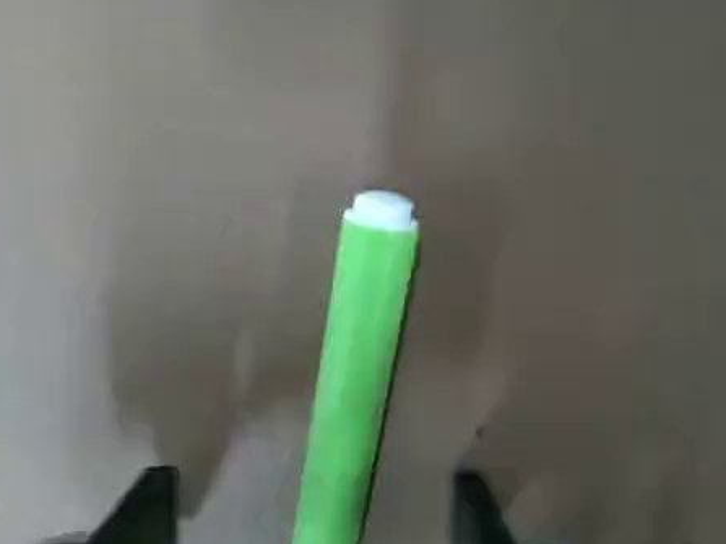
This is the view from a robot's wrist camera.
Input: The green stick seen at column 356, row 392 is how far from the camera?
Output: Roughly 0.126 metres from the viewpoint.
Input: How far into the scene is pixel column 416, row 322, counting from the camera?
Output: I'd estimate 0.134 metres.
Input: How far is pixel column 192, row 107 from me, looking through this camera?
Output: 0.124 metres.
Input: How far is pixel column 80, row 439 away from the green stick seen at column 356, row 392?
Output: Around 0.067 metres, point to point.
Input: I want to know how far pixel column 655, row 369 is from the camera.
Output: Estimated at 0.132 metres.
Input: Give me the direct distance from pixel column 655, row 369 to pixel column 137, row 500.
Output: About 0.110 metres, straight-line.
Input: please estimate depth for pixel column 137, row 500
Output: Pixel column 137, row 500 sits about 0.125 metres away.
